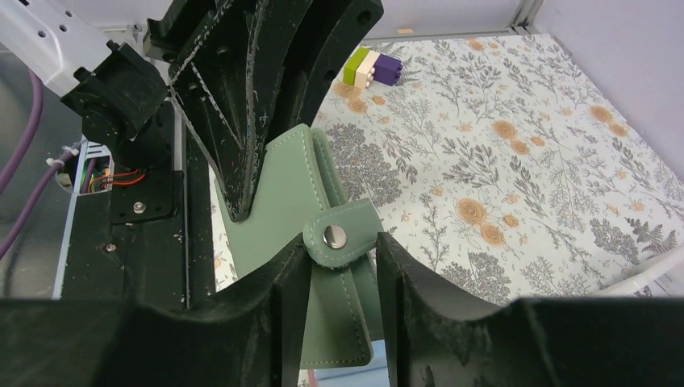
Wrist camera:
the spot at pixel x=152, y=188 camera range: 0.43 m
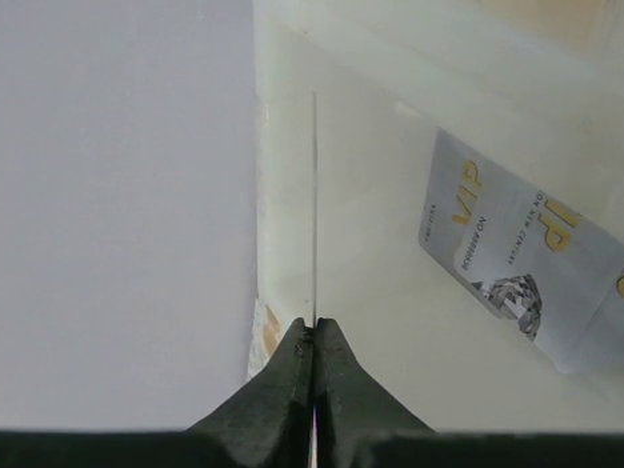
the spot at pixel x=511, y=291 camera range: 0.20 m
